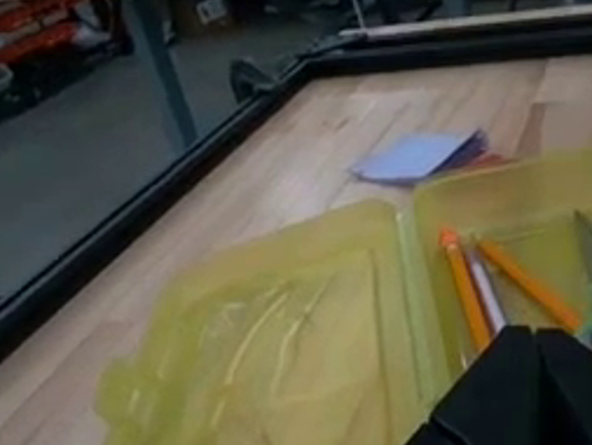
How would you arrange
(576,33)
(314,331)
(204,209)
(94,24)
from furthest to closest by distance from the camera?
(94,24) > (576,33) > (204,209) > (314,331)

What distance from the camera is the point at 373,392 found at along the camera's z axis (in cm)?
33.6

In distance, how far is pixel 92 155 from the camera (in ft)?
13.064

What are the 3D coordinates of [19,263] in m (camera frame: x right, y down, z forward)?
(-0.973, 0.153, 3.057)

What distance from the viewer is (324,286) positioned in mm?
428

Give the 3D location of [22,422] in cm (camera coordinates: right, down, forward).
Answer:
(-12.9, 9.8, 40.5)

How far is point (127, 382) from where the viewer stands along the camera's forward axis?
38.4 cm

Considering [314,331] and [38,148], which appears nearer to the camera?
[314,331]

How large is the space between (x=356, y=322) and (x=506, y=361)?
0.991ft

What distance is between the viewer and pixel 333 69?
2.661 feet

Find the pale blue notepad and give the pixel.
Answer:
(417,160)

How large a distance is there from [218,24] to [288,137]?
15.841 feet

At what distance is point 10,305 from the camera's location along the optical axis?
49.4cm

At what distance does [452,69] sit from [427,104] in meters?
0.092

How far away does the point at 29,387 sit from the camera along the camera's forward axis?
432 millimetres

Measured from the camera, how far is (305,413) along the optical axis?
339 millimetres

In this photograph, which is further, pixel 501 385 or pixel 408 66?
pixel 408 66

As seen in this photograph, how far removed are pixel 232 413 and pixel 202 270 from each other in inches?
4.60
